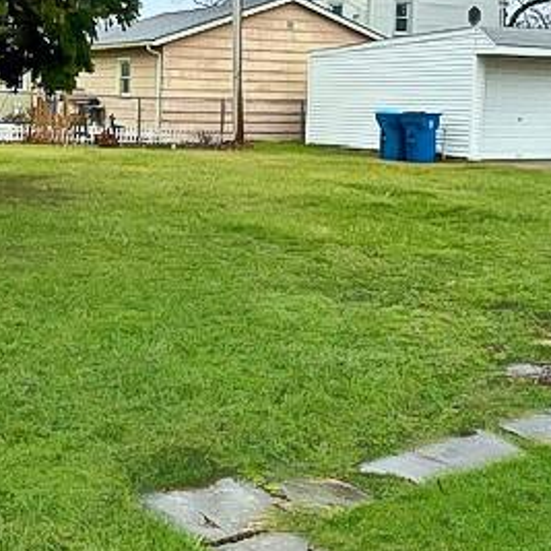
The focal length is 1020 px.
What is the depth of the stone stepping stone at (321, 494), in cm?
355.5
